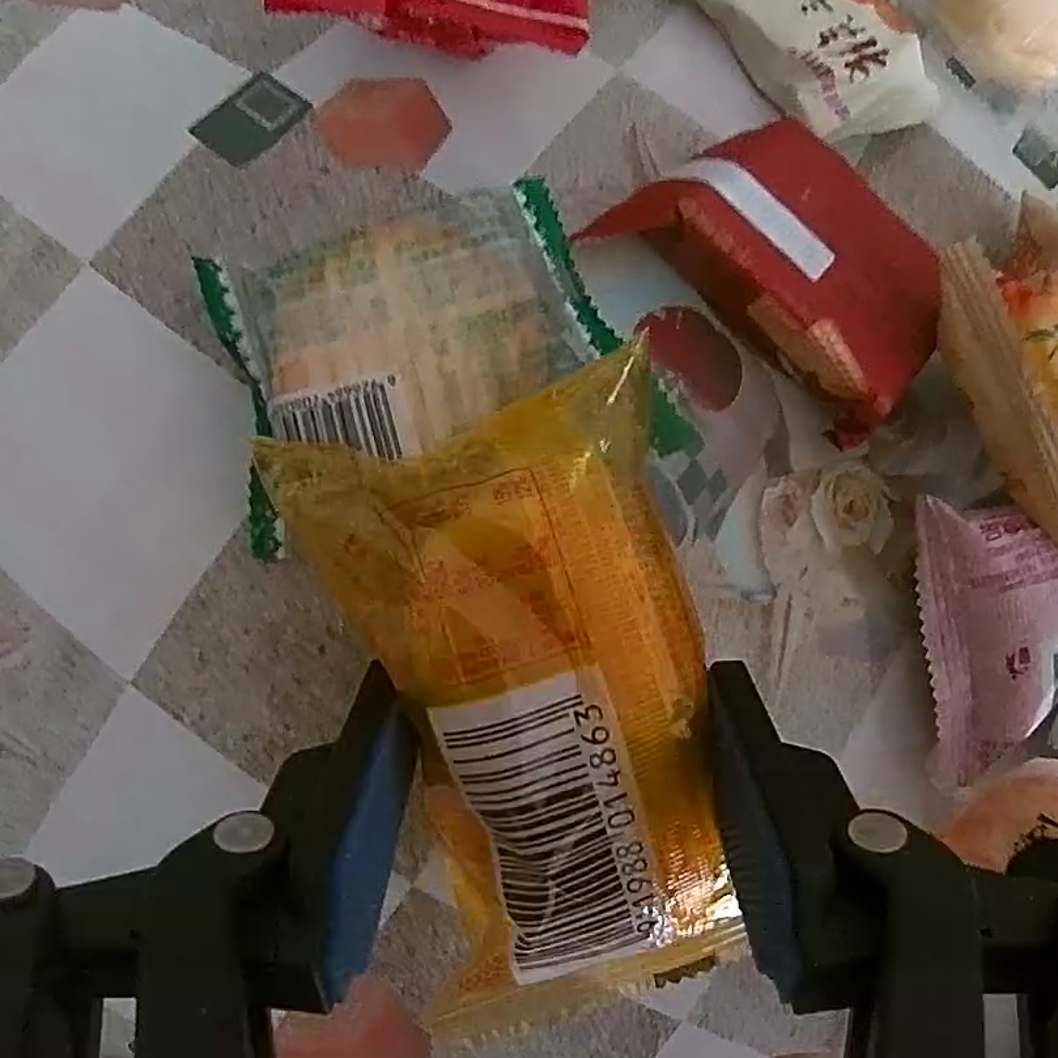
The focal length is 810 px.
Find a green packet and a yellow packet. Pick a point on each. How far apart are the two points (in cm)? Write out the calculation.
Green packet: pixel (404, 330), depth ≈ 14.1 cm
Yellow packet: pixel (505, 572), depth ≈ 10.2 cm
Offset across the image ≈ 4.3 cm
Depth offset = 14.1 − 10.2 = 3.9 cm
Total distance = √(offset across the image² + depth offset²) = √(4.3² + 3.9²) = 5.8 cm
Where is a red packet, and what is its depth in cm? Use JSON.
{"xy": [782, 236], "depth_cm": 15.7}
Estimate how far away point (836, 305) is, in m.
0.157
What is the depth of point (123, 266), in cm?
15.4
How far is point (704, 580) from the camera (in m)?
0.165
